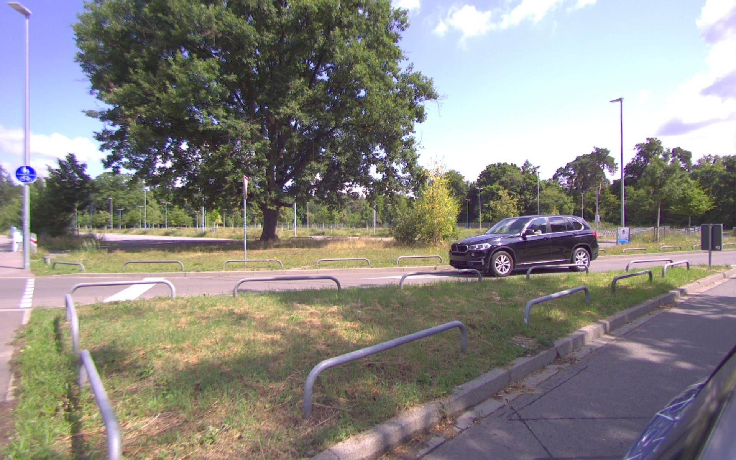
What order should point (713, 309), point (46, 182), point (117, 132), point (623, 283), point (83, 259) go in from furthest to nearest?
point (46, 182), point (117, 132), point (83, 259), point (623, 283), point (713, 309)

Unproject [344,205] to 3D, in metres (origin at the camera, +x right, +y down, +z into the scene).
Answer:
(-1.10, -1.09, 21.81)

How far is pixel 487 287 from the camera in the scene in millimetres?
7335

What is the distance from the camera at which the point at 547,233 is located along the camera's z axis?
11225 millimetres

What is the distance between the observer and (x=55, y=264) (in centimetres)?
1386

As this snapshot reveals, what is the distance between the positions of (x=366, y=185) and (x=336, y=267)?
1576cm

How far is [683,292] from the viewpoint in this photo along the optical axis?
7.50 m

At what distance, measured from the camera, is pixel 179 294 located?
7.68 m

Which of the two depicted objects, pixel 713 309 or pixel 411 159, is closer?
pixel 713 309

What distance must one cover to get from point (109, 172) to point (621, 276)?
72.0ft

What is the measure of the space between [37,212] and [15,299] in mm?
26512

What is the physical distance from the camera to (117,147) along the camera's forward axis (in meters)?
19.3

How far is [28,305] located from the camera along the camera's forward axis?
665cm

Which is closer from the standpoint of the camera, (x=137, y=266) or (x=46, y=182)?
(x=137, y=266)

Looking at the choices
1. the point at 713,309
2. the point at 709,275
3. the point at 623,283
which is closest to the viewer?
the point at 713,309

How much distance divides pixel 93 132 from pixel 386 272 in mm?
19809

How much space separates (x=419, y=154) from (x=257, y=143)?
33.2ft

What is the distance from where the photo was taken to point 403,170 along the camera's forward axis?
23475 millimetres

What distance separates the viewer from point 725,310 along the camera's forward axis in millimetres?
6174

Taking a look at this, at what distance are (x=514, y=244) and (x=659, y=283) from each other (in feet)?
12.0

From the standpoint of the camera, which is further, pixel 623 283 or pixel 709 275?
pixel 709 275

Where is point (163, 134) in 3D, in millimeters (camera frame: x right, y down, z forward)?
(-9689, -4245, 18465)

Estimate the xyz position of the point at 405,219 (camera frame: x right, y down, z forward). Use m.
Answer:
(2.47, -0.33, 22.31)
